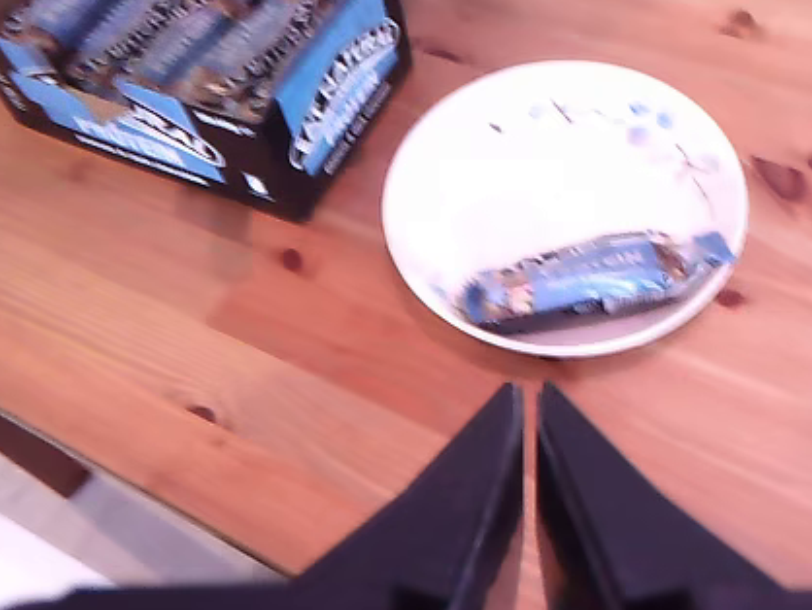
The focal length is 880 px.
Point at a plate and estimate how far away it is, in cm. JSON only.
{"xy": [568, 152], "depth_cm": 52.4}
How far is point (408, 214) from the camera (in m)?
0.49
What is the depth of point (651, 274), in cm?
43.7
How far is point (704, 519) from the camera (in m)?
0.40
